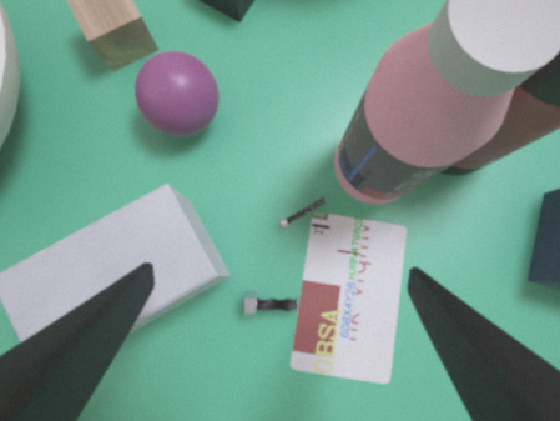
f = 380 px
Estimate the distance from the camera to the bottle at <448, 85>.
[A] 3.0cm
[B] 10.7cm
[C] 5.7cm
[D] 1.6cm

B

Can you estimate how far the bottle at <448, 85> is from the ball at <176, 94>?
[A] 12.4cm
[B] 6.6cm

A

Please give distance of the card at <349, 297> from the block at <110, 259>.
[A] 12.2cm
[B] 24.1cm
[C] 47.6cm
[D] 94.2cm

A

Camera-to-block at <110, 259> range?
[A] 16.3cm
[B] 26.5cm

A

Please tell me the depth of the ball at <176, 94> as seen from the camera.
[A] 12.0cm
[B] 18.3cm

B

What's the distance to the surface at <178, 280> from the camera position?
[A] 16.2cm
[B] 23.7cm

A

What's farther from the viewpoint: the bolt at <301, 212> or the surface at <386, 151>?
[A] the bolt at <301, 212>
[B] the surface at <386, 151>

A

